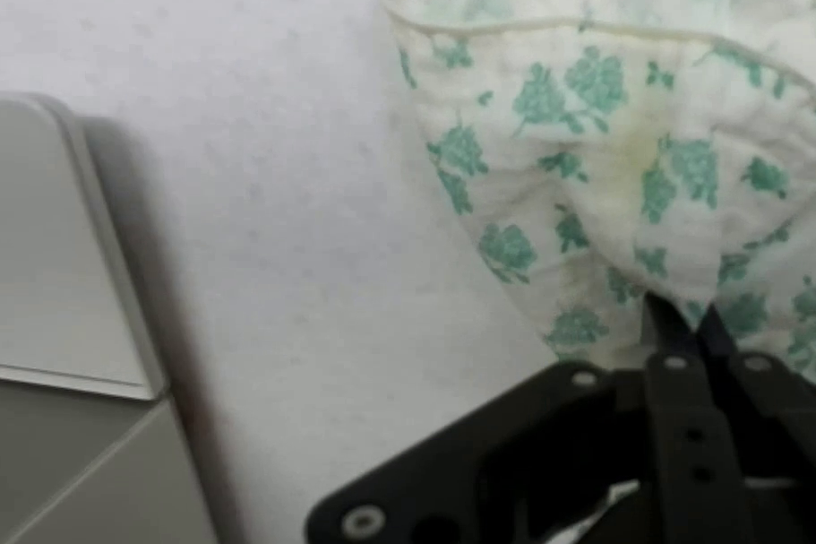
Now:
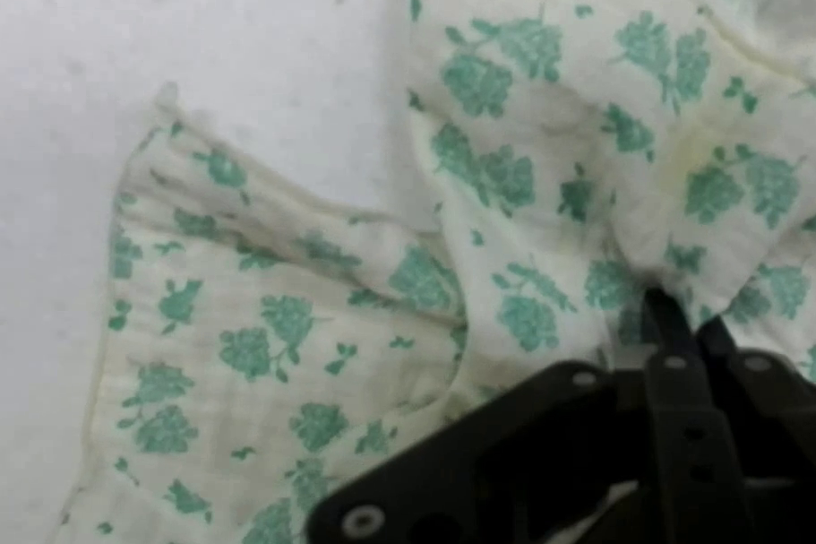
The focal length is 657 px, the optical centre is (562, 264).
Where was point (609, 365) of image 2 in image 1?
moved
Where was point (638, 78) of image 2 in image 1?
moved
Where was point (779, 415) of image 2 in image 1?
on the gripper
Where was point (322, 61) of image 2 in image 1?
out of view
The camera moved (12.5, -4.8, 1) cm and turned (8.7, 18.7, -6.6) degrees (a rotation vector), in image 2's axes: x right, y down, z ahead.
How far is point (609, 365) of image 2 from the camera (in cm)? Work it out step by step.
In image 1: it moved, so can't triangulate
Depth ≈ 16.3 cm
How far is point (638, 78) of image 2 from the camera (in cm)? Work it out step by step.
In image 1: it moved, so can't triangulate
Depth ≈ 14.9 cm
